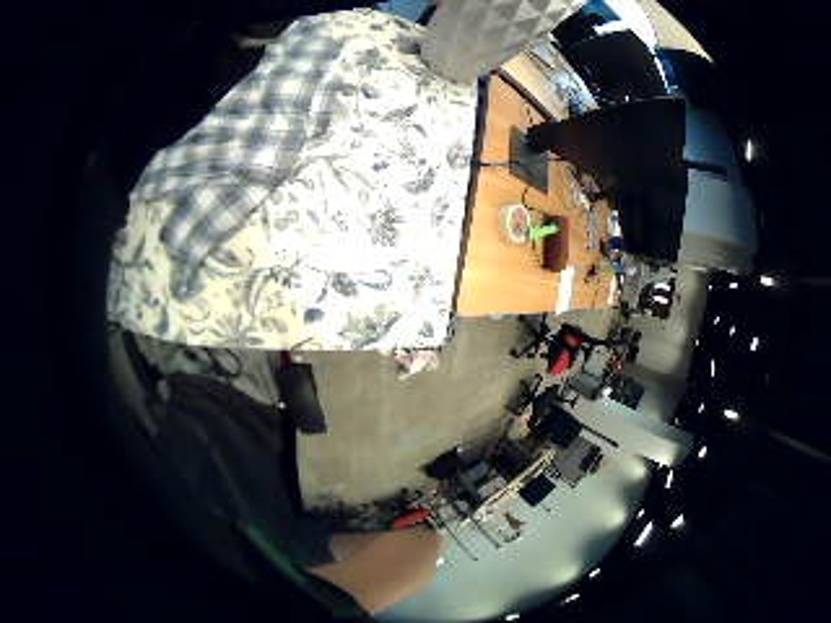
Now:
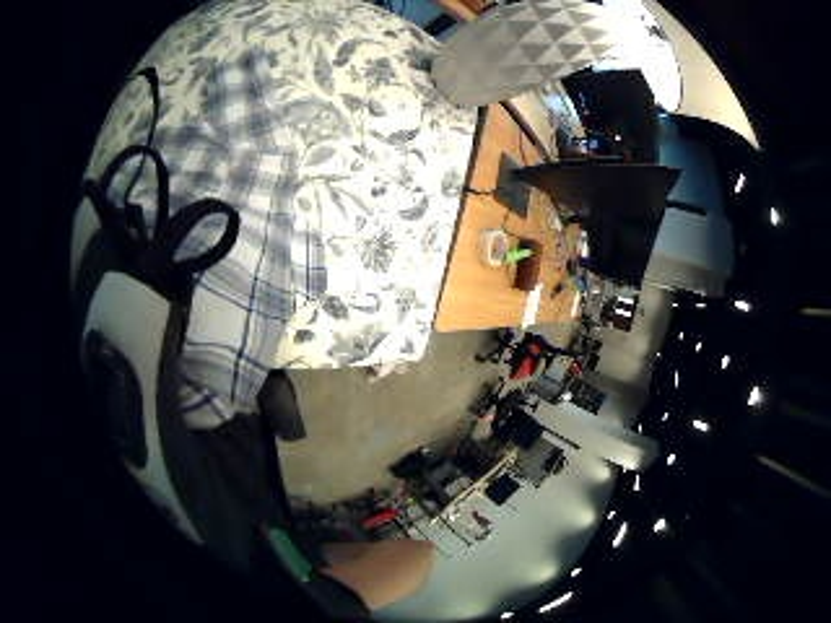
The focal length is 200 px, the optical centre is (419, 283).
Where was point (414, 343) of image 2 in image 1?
[432, 325]
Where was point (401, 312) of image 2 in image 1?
[415, 290]
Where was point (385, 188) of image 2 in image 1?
[387, 162]
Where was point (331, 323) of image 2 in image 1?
[340, 301]
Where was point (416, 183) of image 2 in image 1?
[419, 155]
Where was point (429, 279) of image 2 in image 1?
[443, 253]
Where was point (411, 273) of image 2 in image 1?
[423, 248]
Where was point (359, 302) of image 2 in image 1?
[368, 279]
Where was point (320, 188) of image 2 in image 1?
[322, 167]
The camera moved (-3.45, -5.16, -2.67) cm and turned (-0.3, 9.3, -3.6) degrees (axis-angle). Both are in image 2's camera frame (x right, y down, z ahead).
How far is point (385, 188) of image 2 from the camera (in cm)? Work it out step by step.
Match in image 1: (387, 162)
Lens distortion: too large to triangulate
Depth by eye ~ 33.6 cm
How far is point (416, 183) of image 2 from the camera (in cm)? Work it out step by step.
Match in image 1: (419, 155)
Lens distortion: too large to triangulate
Depth by eye ~ 37.0 cm
